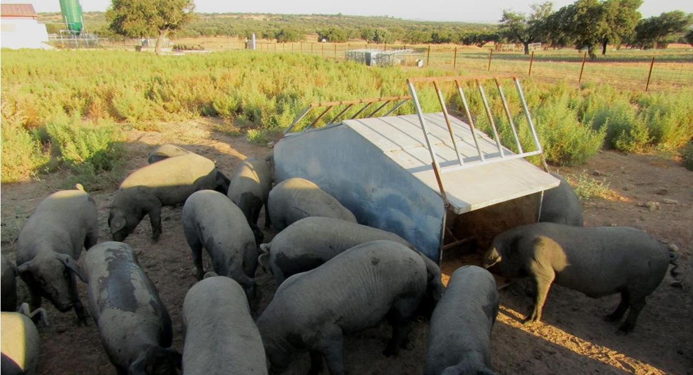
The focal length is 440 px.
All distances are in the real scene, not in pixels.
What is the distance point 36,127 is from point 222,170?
5806 millimetres

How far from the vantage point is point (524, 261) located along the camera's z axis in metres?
4.55

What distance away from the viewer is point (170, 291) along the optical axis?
5039 mm

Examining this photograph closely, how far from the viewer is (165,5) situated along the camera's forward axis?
1481 inches

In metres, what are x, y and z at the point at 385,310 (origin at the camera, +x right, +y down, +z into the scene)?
(0.34, 1.08, 3.86)

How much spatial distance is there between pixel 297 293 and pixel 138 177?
12.3 feet

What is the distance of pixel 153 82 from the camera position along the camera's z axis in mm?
15273

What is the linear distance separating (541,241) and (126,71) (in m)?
18.6

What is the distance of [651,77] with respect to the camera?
65.6 feet

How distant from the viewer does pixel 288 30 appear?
7000cm

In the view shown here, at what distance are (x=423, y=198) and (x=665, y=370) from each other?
2.64 meters

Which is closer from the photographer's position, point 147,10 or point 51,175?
point 51,175

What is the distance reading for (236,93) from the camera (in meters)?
13.5

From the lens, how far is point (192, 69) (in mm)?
19344

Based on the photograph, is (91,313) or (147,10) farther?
(147,10)

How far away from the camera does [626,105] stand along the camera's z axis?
11.9m

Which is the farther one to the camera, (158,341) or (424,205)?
(424,205)

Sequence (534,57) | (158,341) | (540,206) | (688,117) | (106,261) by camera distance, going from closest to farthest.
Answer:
(158,341) → (106,261) → (540,206) → (688,117) → (534,57)

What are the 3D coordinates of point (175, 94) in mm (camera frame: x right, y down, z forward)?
(-5207, -2846, 13398)

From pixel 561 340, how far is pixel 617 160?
280 inches

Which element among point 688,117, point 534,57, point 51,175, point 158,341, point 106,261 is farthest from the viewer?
point 534,57

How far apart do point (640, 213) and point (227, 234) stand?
6.33m

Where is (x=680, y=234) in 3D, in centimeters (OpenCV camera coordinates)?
(470, 65, 618)
